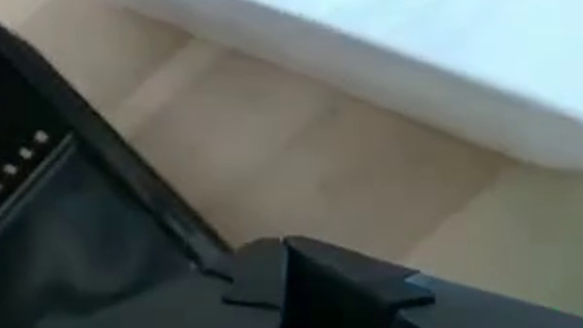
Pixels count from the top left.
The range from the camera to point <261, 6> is thirteen centimetres.
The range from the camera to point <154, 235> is twenty centimetres.
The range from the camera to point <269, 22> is fourteen centimetres.
